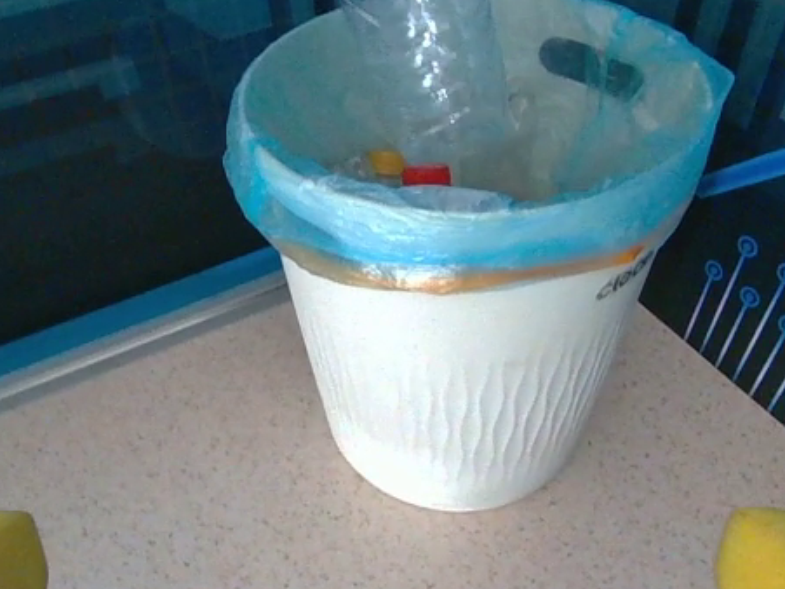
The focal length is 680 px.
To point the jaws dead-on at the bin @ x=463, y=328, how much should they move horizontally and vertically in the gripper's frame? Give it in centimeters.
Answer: right: 4.6 and down: 9.8
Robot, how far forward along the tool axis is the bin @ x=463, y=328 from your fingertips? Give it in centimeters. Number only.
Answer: 23.5
